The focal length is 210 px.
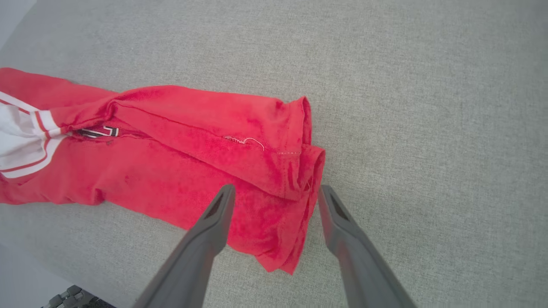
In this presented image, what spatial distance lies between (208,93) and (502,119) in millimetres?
280

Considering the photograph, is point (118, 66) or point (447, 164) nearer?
point (447, 164)

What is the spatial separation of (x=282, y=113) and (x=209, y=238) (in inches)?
5.25

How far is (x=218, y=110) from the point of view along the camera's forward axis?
201mm

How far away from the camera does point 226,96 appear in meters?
0.21

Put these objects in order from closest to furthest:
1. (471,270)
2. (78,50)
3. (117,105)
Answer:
(471,270) < (117,105) < (78,50)

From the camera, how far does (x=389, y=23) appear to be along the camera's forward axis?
0.23 metres

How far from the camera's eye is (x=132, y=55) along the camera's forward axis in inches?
10.83

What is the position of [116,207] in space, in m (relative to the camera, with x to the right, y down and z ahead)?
(-0.169, 0.060, 0.223)

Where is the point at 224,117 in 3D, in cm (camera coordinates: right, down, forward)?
(-4.5, -3.2, 19.4)

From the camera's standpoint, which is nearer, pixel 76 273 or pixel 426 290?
pixel 426 290

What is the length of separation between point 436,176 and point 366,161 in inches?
2.27

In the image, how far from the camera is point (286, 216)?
16.8 centimetres

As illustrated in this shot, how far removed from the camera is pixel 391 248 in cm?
16.8

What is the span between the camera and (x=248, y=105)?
0.636ft

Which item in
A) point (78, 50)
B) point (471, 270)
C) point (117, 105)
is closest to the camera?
point (471, 270)

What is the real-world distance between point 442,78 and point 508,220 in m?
0.14

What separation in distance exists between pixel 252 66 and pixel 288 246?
0.613 feet

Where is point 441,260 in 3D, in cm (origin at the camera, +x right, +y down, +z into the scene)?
(13.1, 8.5, 16.1)

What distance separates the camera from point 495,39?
213 mm

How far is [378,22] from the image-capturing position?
23.5 cm

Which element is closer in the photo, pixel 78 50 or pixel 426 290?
pixel 426 290

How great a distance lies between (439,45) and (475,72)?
4.4 cm
